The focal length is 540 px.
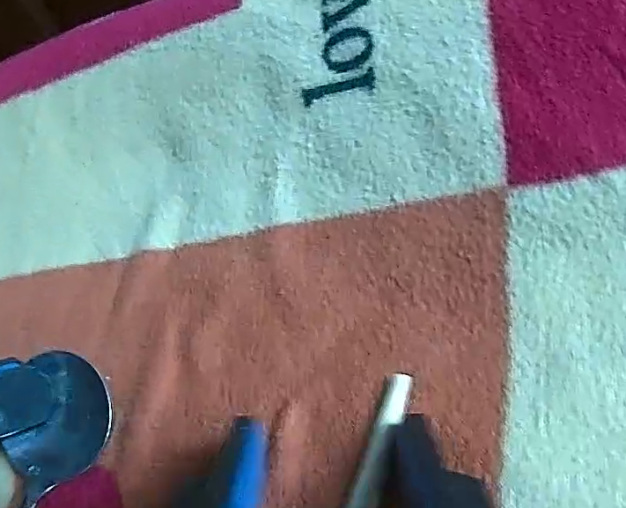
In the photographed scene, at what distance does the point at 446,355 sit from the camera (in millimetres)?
131

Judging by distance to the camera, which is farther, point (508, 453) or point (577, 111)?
point (577, 111)

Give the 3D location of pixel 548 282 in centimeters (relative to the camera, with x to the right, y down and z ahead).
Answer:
(6.1, 0.7, 13.1)

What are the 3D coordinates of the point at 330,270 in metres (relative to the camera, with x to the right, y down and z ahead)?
(0.005, 0.005, 0.155)

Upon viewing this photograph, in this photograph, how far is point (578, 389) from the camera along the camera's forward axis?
0.115 meters

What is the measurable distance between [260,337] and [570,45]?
12.7cm

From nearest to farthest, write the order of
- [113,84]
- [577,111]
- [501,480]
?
[501,480] < [577,111] < [113,84]

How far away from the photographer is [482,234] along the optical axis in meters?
0.143

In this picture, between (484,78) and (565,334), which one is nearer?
(565,334)

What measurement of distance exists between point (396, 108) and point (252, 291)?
7.1 centimetres

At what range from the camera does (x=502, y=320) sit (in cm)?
13.1

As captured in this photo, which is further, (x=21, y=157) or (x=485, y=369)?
(x=21, y=157)

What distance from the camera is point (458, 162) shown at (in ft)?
0.497

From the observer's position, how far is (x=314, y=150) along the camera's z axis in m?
0.170

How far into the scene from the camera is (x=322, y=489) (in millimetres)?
120

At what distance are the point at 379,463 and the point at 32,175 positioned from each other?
0.187 metres

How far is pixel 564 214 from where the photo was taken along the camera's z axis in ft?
0.447

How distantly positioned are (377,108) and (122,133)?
9.9 centimetres

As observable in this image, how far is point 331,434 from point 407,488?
1.37 inches

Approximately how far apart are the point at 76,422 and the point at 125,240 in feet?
0.232

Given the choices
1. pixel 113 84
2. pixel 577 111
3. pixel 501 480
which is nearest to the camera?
pixel 501 480

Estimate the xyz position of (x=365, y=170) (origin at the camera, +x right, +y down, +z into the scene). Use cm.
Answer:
(1.6, -2.5, 16.3)

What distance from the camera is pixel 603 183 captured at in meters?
0.135
